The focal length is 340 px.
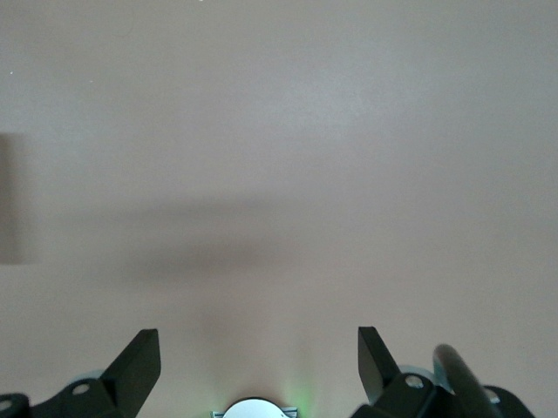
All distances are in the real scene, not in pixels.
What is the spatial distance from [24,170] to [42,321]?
1.022ft

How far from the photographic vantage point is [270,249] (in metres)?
0.66

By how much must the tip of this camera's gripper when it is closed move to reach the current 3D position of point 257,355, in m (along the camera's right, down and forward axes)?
(-0.039, 0.246, 0.543)

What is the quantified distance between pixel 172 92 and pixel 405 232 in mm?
511

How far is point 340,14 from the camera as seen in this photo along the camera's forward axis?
581 mm

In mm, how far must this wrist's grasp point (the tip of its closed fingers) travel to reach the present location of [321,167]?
496

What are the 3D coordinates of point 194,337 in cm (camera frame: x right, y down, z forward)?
(-17.9, 26.4, 69.7)

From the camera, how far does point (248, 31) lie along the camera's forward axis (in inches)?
23.07

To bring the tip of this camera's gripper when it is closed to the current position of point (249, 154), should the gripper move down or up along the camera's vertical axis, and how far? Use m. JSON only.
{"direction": "up", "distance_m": 0.163}

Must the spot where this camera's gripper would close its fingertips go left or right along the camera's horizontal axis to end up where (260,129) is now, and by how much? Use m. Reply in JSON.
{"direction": "left", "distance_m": 0.028}

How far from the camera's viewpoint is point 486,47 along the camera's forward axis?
593 millimetres

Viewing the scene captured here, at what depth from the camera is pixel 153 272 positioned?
2.197ft

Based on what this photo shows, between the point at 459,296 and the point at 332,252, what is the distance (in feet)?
0.92

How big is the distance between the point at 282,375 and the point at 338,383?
122 mm

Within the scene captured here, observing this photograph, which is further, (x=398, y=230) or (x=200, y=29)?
(x=398, y=230)

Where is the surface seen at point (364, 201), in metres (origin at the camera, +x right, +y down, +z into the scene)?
(0.160, -0.017, 0.645)

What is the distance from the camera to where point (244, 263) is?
667 mm

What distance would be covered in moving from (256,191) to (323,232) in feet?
0.50

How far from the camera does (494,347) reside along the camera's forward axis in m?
0.71

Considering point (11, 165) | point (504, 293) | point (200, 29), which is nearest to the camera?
point (200, 29)

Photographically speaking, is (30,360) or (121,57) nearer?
(121,57)

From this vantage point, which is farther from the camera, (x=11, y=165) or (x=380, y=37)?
(x=11, y=165)

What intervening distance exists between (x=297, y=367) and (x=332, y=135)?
1.585ft

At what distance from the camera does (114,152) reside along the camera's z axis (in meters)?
0.62

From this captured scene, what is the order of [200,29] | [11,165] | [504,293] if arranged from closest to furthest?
[200,29] < [11,165] < [504,293]

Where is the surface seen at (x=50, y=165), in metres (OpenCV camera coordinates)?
(-0.434, -0.084, 0.628)

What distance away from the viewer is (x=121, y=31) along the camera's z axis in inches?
23.01
